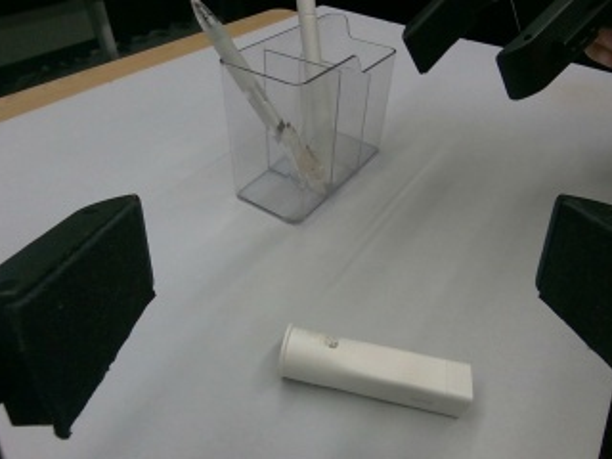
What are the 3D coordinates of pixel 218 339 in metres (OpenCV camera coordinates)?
(-0.046, 0.059, 0.222)

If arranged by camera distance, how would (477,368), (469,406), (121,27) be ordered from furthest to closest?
(121,27)
(477,368)
(469,406)

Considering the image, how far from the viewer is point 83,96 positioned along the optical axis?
1.408 feet

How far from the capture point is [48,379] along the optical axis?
0.211 feet

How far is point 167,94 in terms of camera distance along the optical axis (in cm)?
43.8

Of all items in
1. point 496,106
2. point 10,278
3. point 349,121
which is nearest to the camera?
point 10,278

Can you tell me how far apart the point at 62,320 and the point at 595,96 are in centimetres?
55.7

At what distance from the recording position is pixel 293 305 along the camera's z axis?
0.788ft

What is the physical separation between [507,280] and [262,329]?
0.154m

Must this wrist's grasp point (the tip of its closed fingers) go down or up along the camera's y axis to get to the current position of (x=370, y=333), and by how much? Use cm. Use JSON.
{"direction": "down", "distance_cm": 5.5}

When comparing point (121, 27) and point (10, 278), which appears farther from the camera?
point (121, 27)

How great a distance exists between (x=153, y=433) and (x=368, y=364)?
101 mm

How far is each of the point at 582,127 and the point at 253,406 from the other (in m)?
0.409

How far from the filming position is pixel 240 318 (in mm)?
233

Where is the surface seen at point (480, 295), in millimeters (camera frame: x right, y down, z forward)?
(105, 40, 247)

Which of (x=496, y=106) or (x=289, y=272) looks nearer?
(x=289, y=272)

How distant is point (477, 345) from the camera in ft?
0.728

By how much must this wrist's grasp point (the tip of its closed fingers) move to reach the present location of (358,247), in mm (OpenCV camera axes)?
(23, 10, 164)

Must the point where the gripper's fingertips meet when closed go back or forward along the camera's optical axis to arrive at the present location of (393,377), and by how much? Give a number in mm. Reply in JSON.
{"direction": "forward", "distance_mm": 75}

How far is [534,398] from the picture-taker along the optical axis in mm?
200

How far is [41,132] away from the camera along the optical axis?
1.232ft

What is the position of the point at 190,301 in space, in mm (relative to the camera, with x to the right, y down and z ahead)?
(-67, 41, 241)

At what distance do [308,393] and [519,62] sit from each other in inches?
6.66

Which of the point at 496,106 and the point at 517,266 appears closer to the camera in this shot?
the point at 517,266

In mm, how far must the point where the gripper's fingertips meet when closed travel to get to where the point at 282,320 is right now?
132

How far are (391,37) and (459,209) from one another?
376mm

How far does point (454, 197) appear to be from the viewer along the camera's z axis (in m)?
0.318
